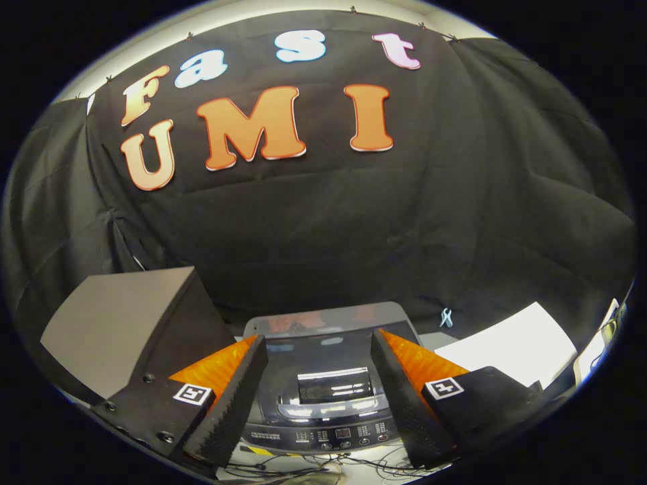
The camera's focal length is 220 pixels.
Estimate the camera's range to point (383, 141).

692 millimeters

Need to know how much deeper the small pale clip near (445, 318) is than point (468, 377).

1054 millimeters

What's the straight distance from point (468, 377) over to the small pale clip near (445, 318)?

1347 millimeters

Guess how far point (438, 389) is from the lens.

60 millimeters

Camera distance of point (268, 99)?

571 millimeters

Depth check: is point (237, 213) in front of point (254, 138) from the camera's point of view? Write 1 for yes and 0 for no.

0

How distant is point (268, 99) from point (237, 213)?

506 millimeters

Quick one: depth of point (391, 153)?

715 millimeters

